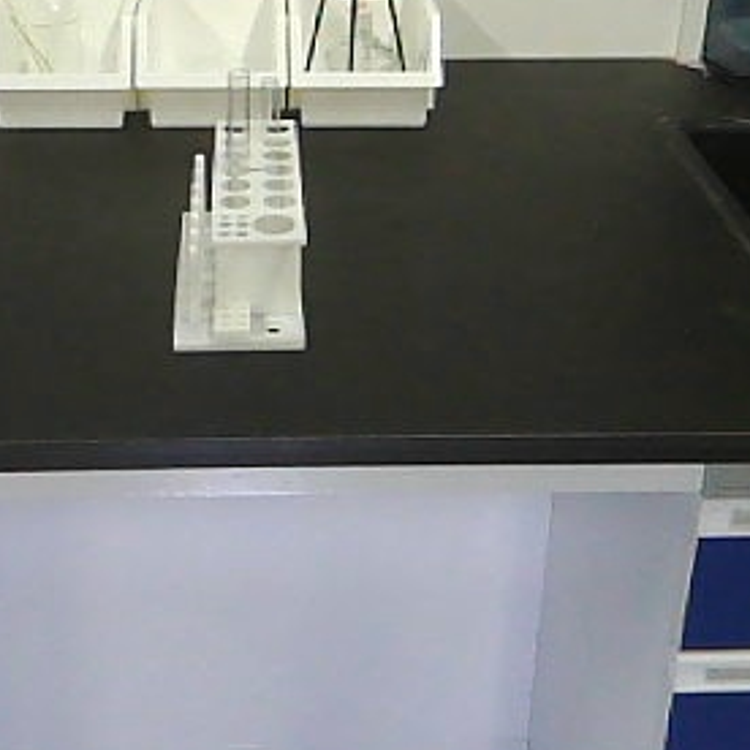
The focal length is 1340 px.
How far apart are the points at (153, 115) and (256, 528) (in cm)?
44.2
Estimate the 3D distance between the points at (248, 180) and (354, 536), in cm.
51.6
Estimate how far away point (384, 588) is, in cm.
143.1
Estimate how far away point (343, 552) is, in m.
1.412
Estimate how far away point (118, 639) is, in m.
1.457
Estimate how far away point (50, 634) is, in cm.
145.4
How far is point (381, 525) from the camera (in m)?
1.393
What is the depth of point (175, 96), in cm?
135.8
